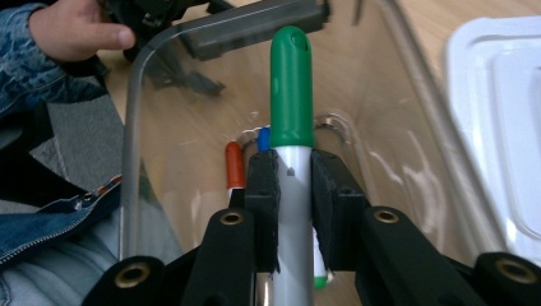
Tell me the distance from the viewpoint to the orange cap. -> 259 millimeters
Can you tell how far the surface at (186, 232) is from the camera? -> 265 millimeters
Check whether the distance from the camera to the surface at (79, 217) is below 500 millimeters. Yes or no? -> yes
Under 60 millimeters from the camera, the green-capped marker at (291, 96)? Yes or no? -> no
